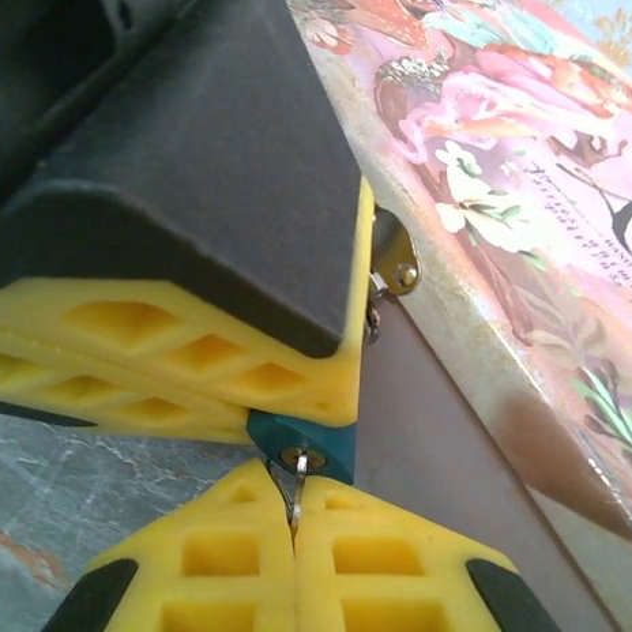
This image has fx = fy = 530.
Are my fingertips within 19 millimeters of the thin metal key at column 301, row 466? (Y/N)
Y
